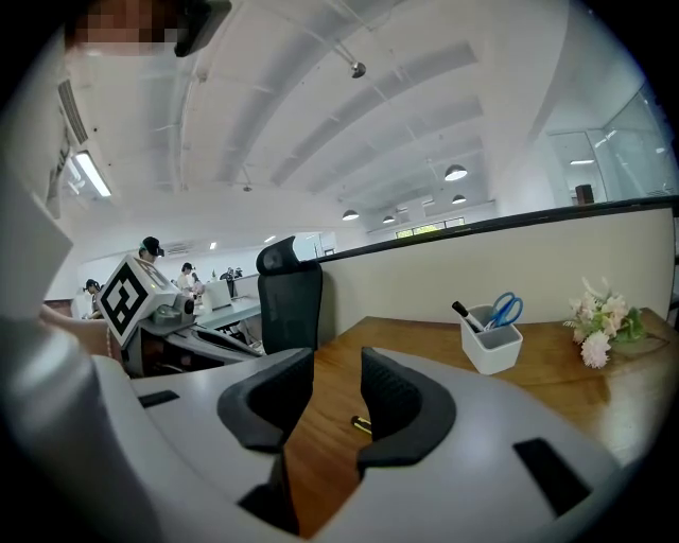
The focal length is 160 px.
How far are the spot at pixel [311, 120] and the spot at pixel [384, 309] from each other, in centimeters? 358.3 cm
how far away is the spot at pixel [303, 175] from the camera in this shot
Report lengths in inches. 162.3 in
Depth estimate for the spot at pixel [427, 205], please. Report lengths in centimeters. 512.2 cm
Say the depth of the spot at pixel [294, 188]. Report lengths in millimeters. 4643 mm
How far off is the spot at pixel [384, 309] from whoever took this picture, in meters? 0.590 m
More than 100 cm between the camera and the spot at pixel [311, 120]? Yes
